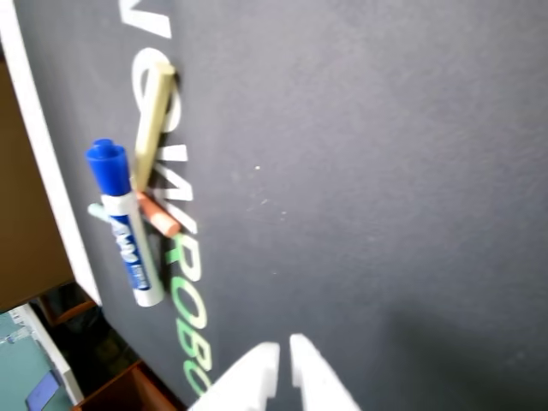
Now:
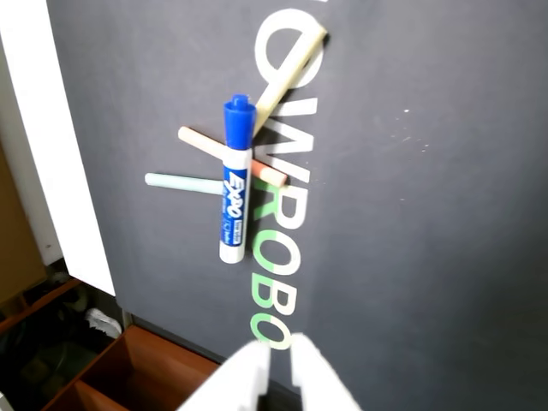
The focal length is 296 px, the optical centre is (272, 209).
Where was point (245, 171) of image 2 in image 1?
[125, 217]
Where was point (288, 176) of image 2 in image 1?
[180, 225]
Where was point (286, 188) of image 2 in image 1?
[182, 237]
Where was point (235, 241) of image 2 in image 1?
[140, 285]
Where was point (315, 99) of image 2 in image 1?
[184, 146]
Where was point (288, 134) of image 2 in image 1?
[172, 180]
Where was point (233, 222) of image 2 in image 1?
[130, 266]
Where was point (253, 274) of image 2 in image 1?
[177, 319]
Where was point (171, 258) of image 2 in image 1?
[124, 285]
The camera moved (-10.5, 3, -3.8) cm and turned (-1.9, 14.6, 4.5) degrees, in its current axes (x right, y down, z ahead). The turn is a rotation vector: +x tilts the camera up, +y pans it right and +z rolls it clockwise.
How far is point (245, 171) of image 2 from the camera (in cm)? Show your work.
In image 1: (125, 217)
Lens distortion: small
With the camera's turn undone = (125, 217) rotated by (1.9, -14.6, -4.5) degrees = (16, 225)
Disparity in x = 16 - 245 = -229 px
Pixels from centre = 16 - 272 = -256 px
Depth = (focal length * move right - pixels from centre * move ahead) / disparity = (296 * (-10.5) - (-256) * (-3.8)) / (-229) = (-3108 - 972.8) / (-229) = -4080.8 / (-229) = 17.8 cm
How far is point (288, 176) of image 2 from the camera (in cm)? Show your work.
In image 1: (180, 225)
Lens distortion: small
With the camera's turn undone = (180, 225) rotated by (1.9, -14.6, -4.5) degrees = (90, 228)
Disparity in x = 90 - 288 = -198 px
Pixels from centre = 90 - 272 = -182 px
Depth = (focal length * move right - pixels from centre * move ahead) / disparity = (296 * (-10.5) - (-182) * (-3.8)) / (-198) = (-3108 - 691.6) / (-198) = -3799.6 / (-198) = 19.2 cm
